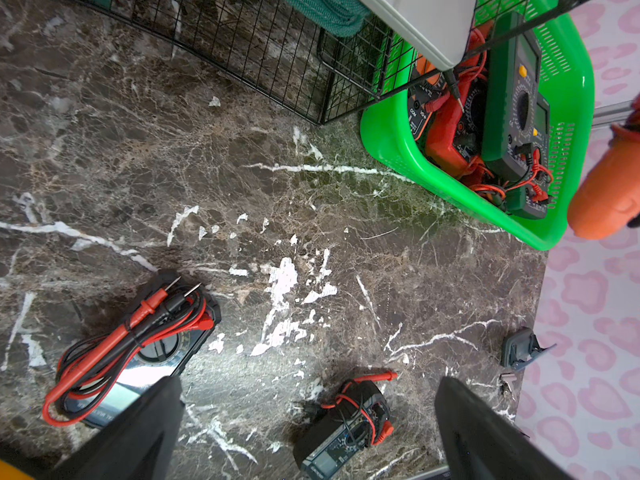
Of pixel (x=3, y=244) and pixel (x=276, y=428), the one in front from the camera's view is pixel (x=3, y=244).
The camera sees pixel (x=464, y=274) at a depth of 46.6 centimeters.
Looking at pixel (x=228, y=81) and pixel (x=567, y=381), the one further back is pixel (x=567, y=381).
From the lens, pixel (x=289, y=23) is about 27.0 centimeters away.
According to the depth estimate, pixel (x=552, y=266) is 69.8 centimeters from the camera.
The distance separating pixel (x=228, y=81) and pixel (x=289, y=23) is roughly 9.0 centimeters.
